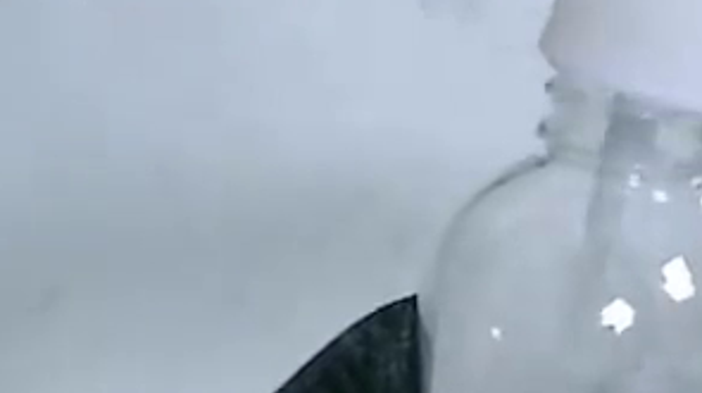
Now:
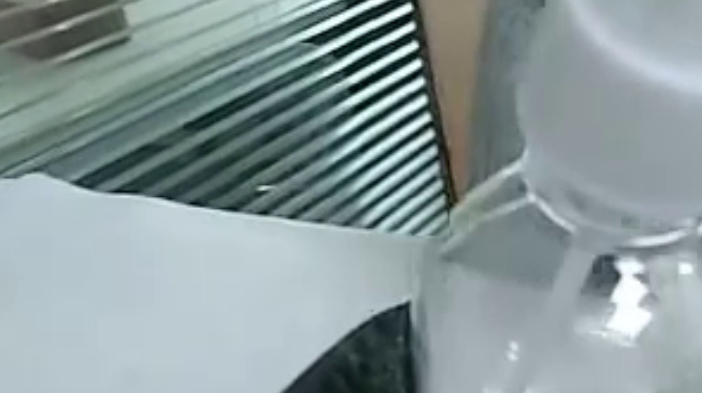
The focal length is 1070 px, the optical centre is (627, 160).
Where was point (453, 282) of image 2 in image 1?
moved
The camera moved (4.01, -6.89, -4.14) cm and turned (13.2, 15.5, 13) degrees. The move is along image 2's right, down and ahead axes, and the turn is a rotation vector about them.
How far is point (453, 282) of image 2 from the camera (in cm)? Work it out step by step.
Same point in image 1: it moved, so can't triangulate
Depth by eye: about 12.3 cm
